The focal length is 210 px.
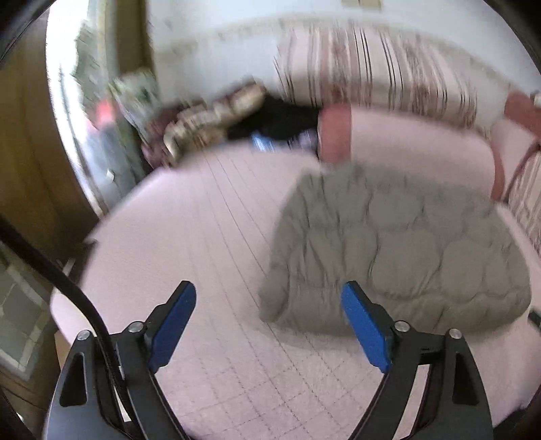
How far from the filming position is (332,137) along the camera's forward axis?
0.605m

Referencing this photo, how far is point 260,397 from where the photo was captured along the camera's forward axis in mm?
174

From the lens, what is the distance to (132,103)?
672 mm

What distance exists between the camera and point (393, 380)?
1.62 inches

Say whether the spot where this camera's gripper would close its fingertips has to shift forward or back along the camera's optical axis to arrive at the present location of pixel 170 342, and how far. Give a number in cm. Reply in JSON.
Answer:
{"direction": "back", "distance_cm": 6.2}

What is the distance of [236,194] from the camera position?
0.492 metres

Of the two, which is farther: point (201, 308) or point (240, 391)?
point (201, 308)

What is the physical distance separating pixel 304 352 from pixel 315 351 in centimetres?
1.3

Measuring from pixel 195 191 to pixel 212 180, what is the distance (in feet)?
0.193

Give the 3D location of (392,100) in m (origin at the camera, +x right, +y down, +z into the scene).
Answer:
(0.403, -0.415, 0.501)

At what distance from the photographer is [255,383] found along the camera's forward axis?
0.187 metres

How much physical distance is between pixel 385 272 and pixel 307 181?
0.224 m

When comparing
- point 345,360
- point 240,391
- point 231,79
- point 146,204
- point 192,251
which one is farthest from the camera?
point 231,79

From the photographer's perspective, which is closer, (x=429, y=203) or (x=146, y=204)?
(x=429, y=203)

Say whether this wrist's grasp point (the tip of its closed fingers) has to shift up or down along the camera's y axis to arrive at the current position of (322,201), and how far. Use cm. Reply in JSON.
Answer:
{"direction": "up", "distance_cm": 7.3}

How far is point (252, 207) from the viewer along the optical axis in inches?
17.55

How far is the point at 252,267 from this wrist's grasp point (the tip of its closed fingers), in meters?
0.193

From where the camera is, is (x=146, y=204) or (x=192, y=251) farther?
(x=146, y=204)

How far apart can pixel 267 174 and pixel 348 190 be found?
0.300 m

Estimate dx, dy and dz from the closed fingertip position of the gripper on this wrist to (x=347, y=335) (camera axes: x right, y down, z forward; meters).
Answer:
(0.086, 0.085, 0.064)

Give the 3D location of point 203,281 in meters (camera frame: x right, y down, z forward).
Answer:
(-0.102, 0.084, 0.300)

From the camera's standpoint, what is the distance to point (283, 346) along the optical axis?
0.224 metres

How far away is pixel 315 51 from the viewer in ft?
1.673

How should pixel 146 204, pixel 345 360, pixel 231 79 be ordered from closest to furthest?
pixel 345 360
pixel 146 204
pixel 231 79

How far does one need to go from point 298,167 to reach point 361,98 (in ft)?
1.097

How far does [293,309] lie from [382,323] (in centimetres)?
13.7

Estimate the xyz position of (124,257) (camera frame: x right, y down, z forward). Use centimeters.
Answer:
(-29.2, 6.1, 34.2)
